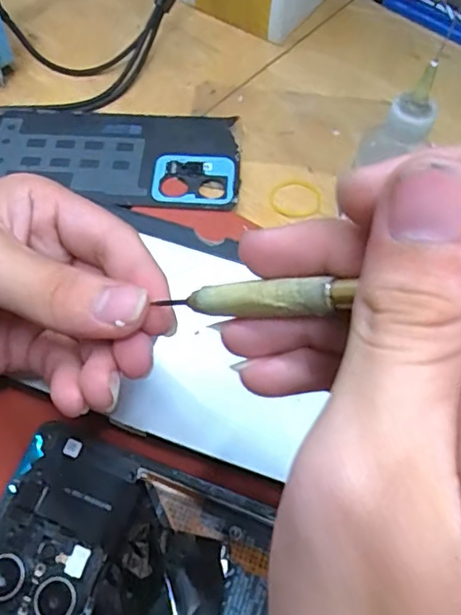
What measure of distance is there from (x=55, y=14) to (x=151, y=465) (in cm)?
33.6

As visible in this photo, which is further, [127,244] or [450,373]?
[127,244]

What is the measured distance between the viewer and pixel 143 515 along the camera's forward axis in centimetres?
22.6

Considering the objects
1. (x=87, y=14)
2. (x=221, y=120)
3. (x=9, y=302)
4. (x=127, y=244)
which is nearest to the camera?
(x=9, y=302)

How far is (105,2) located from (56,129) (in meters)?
0.137

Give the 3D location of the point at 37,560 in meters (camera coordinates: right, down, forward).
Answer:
(-0.075, 0.097, 0.218)

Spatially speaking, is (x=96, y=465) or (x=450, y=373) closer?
(x=450, y=373)

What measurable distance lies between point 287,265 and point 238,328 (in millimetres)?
24

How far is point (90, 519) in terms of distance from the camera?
0.226m

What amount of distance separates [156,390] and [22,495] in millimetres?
70

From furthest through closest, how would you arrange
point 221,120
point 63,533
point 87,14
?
point 87,14 > point 221,120 > point 63,533

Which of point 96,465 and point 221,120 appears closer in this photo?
point 96,465

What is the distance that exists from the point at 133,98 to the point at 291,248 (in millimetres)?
251

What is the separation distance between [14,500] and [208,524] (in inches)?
3.10

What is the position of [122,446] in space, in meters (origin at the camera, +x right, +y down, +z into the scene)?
(-0.046, 0.058, 0.238)

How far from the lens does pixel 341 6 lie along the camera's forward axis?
0.400 meters

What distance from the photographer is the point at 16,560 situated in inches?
8.53

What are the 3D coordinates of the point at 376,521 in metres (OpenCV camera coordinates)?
(0.022, 0.033, 0.089)

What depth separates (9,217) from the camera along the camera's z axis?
7.79 inches

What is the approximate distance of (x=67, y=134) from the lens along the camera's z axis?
32.7 cm

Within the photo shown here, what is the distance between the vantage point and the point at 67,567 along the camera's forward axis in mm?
216

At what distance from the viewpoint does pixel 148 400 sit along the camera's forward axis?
0.253m

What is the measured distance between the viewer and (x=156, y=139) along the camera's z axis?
32.6 centimetres
